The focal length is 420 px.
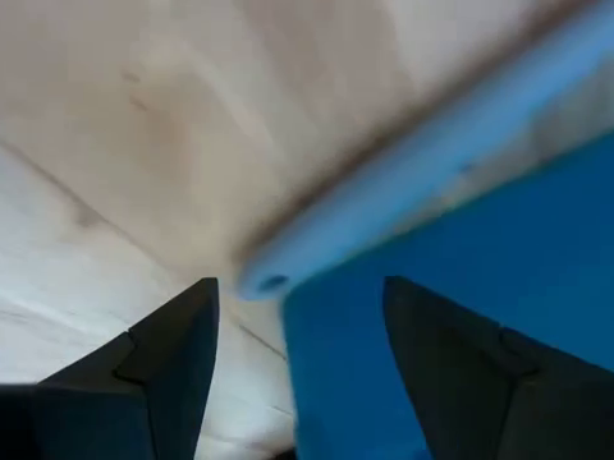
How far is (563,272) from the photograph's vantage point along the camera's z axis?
0.418ft

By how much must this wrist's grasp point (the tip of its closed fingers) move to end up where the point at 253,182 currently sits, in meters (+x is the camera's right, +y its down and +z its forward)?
(-0.016, -0.032, 0.011)

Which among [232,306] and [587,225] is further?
[232,306]

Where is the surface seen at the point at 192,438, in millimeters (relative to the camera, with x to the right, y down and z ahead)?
(-23, 42, 81)

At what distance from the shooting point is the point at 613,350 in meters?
0.11

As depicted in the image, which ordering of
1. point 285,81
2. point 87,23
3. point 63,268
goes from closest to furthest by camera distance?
1. point 87,23
2. point 285,81
3. point 63,268

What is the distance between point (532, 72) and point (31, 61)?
0.12 metres

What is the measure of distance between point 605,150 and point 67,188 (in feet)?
0.55

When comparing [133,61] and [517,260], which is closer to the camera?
[133,61]

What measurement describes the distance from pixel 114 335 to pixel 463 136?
0.14 m

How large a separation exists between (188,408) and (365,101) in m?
0.09

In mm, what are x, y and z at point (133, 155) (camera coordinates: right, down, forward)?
(-44, -19, 102)

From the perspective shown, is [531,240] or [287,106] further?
[531,240]

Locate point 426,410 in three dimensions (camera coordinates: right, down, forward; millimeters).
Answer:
(25, 38, 89)

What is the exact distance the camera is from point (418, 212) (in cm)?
15.4

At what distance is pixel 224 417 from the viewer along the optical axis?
0.808 ft

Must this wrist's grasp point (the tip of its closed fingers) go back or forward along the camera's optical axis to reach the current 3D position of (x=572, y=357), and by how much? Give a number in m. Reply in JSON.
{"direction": "back", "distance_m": 0.041}

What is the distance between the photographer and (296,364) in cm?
14.2

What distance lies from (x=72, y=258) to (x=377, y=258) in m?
0.10

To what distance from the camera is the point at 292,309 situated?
0.15m

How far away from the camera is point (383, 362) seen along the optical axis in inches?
5.16

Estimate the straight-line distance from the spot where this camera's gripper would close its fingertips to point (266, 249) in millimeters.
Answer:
31

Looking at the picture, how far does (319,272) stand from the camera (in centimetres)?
15.6

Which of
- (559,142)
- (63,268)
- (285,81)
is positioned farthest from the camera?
(559,142)

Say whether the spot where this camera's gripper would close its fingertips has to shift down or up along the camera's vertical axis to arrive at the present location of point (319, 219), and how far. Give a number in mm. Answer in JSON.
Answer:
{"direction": "up", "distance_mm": 21}

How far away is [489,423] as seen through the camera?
7.0 cm

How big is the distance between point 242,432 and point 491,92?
0.25 m
